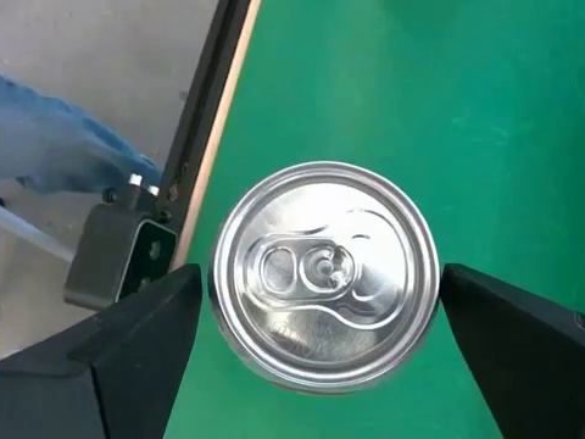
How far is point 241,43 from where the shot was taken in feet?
0.824

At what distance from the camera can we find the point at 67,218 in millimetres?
1077

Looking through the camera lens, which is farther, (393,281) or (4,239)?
(4,239)

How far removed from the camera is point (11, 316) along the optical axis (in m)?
1.022

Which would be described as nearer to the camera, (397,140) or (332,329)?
(332,329)

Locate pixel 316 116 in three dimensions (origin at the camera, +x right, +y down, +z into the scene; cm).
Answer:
(1.4, -6.2, 23.8)

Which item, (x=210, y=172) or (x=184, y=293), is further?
(x=210, y=172)

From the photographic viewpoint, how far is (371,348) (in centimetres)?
9.4

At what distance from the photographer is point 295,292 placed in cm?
9.8

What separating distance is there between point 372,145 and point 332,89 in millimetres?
44

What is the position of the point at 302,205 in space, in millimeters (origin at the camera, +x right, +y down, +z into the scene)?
(3, -4, 103)

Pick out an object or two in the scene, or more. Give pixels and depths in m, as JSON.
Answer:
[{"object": "upright silver can", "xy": [324, 277], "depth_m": 0.099}]

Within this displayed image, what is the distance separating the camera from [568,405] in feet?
0.213

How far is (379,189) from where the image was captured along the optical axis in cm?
10.3

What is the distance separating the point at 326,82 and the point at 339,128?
0.106 ft

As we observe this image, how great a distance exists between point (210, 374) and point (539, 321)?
0.571 feet

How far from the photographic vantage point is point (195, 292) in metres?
0.101

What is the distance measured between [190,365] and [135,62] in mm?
1179
